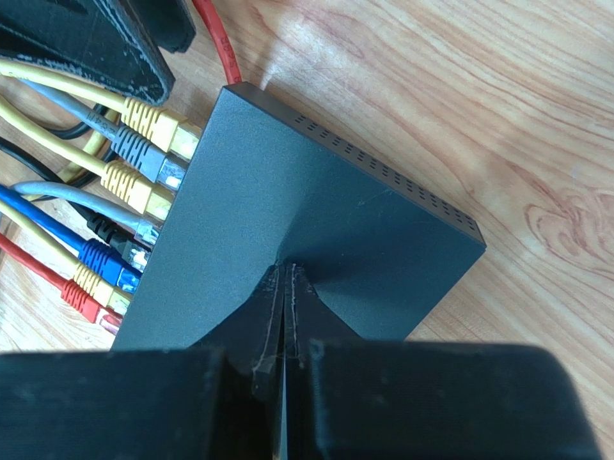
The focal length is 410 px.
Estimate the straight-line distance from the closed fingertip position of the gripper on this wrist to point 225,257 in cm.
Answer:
2.3

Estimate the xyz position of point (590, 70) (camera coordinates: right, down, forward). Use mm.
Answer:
(88, -50, 132)

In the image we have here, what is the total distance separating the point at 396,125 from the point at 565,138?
0.180ft

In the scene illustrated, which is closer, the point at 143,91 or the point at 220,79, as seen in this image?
the point at 143,91

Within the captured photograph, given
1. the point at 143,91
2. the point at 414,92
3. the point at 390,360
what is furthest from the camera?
the point at 414,92

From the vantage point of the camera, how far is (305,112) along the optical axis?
0.531 feet

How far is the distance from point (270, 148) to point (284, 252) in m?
0.037

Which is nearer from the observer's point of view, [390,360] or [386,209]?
[390,360]

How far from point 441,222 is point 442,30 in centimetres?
6.5

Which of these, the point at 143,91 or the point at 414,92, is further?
the point at 414,92

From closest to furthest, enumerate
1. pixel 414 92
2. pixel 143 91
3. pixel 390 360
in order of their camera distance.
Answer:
pixel 390 360 < pixel 143 91 < pixel 414 92

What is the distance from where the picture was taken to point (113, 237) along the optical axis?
17.6 centimetres

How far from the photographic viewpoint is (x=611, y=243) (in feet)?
0.479

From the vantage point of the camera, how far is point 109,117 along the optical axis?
177mm

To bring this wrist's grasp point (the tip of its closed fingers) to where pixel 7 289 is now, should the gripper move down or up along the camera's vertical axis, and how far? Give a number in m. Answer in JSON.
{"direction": "down", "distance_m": 0.022}

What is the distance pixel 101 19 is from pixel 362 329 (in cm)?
12.9

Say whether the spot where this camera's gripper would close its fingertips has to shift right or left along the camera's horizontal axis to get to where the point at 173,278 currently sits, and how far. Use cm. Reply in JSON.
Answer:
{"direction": "left", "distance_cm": 4.5}

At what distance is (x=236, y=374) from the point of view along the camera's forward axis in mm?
42

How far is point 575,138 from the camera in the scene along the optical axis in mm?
139

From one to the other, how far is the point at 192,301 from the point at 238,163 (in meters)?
0.062

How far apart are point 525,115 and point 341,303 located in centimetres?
8.9

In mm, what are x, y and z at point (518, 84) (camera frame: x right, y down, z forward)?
(69, -48, 139)

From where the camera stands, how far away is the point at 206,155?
140 mm

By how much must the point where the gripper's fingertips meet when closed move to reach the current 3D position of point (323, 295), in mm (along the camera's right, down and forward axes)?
(15, 7, 2)

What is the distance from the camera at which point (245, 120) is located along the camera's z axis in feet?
0.437

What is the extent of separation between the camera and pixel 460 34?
5.46 inches

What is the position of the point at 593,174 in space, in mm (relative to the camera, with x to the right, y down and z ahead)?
(95, -19, 141)
